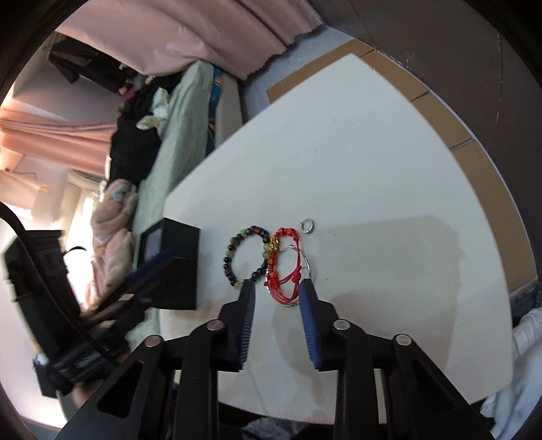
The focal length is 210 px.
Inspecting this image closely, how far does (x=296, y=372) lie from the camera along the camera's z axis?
14.4 centimetres

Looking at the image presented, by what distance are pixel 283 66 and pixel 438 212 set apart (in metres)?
1.486

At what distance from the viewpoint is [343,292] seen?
5.58 inches

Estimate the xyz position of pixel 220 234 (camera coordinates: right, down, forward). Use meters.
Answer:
(-0.067, 0.001, 0.254)

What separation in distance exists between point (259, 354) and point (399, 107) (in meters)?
0.260

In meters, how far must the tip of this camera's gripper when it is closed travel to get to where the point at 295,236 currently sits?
0.060

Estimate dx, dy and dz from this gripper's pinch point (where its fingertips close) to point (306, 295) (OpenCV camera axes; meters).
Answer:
(0.015, -0.004, -0.026)

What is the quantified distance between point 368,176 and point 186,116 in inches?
28.10

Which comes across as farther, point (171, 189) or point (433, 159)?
point (171, 189)

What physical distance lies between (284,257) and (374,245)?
0.263 ft

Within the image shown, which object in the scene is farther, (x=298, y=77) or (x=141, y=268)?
(x=298, y=77)

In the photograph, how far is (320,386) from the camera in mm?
128

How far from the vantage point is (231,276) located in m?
0.219

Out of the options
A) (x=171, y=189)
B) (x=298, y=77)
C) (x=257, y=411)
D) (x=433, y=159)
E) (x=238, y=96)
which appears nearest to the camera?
(x=433, y=159)

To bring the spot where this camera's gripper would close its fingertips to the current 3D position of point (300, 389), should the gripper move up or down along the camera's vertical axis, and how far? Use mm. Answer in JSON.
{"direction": "down", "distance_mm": 93}

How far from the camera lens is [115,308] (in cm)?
9.5

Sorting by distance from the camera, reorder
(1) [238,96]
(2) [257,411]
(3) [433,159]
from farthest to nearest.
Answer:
(1) [238,96] → (2) [257,411] → (3) [433,159]

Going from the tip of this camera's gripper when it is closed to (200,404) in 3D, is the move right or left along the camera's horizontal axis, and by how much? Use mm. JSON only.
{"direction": "left", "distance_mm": 22}

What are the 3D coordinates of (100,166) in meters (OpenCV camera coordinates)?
(-1.920, -0.732, 1.615)

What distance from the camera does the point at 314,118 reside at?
198mm

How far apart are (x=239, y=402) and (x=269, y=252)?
16.9 centimetres

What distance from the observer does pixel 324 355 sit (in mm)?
66

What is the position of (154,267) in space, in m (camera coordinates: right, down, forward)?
(-0.122, 0.035, 0.186)

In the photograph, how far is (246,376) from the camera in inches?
6.82

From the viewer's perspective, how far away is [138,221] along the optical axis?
547mm

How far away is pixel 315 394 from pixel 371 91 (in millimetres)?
278
